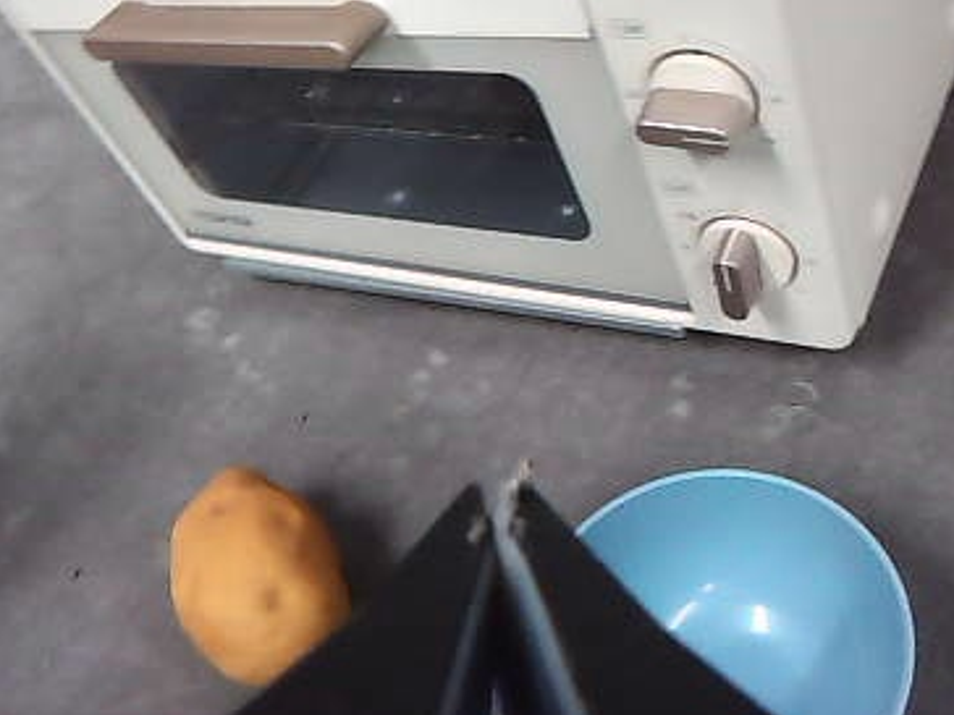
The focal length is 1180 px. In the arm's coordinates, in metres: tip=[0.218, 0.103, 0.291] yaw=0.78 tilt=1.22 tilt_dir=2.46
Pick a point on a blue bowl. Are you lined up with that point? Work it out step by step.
Blue bowl: pixel (761, 598)
Going straight down, the gripper lands: below the image
Gap right in the image ≈ 0.020 m
Gap up in the image ≈ 0.149 m
Image right, in the arm's axes = (cos(yaw), sin(yaw)) = (cos(0.78), sin(0.78)) = (0.711, 0.703)
Image up, in the arm's axes = (-sin(yaw), cos(yaw)) = (-0.703, 0.711)
Move = gap right * image right + gap up * image up = 0.020 * (0.711, 0.703) + 0.149 * (-0.703, 0.711) = (-0.091, 0.120) m
New position = tip + move = (0.218, 0.103) + (-0.091, 0.120) = (0.127, 0.223) m
Length of the move = sqrt((-0.091)^2 + 0.120^2) = 0.151 m
Lined up (within 0.02 m)? 0.151 >= 0.02, so no
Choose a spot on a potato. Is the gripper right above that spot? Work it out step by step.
Potato: pixel (258, 572)
Going straight down, the gripper lands: below the image
Gap right in the image ≈ -0.156 m
Gap up in the image ≈ 0.169 m
Image right, in the arm's axes = (cos(yaw), sin(yaw)) = (cos(0.78), sin(0.78)) = (0.711, 0.703)
Image up, in the arm's axes = (-sin(yaw), cos(yaw)) = (-0.703, 0.711)
Move = gap right * image right + gap up * image up = -0.156 * (0.711, 0.703) + 0.169 * (-0.703, 0.711) = (-0.230, 0.010) m
New position = tip + move = (0.218, 0.103) + (-0.230, 0.010) = (-0.012, 0.113) m
Length of the move = sqrt((-0.230)^2 + 0.010^2) = 0.230 m
Lined up (within 0.02 m)? 0.230 >= 0.02, so no
